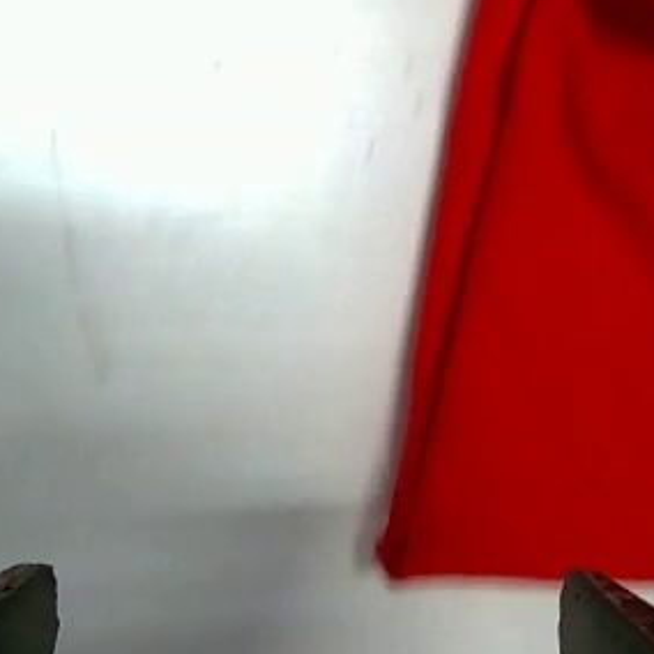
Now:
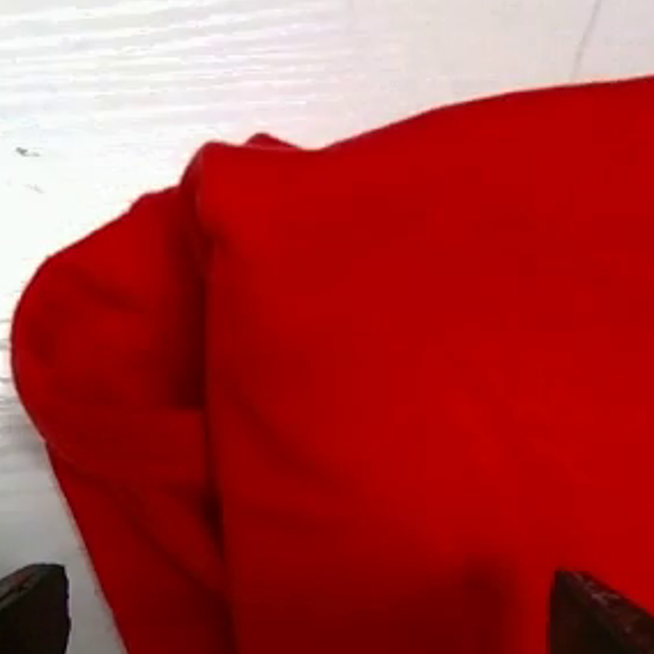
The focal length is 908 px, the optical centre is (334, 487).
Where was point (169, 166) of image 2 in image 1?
out of view
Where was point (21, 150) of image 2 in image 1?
out of view
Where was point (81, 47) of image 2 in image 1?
out of view
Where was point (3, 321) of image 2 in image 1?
out of view
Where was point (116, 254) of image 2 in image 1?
out of view
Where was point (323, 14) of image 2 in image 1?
out of view
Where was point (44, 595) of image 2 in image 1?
on the gripper
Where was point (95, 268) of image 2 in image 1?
out of view
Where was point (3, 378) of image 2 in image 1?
out of view
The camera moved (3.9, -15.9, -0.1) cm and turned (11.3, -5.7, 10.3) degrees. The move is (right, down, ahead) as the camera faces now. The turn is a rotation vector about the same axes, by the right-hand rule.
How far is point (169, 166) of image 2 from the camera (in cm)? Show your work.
Same point in image 1: out of view, so can't triangulate
Estimated depth: about 18.4 cm
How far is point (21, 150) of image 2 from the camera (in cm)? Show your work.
Same point in image 1: out of view, so can't triangulate
Estimated depth: about 17.5 cm
